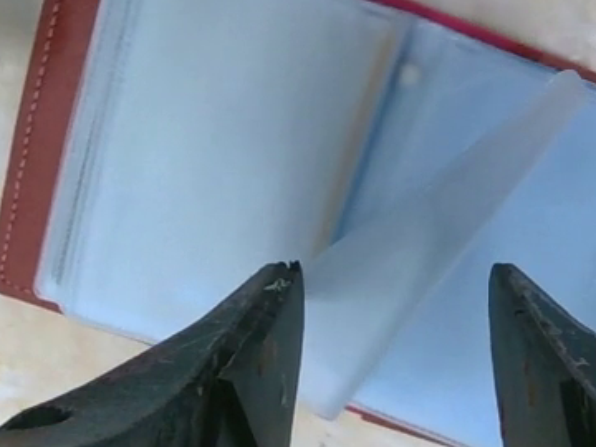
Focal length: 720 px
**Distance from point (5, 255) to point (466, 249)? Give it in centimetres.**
11.7 cm

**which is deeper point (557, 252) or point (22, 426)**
Point (557, 252)

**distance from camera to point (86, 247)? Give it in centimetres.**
19.2 cm

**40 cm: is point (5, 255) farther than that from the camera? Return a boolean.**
False

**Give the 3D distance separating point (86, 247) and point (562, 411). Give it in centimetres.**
14.0 cm

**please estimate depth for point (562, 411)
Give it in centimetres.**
7.9 cm

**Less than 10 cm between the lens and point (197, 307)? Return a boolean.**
False

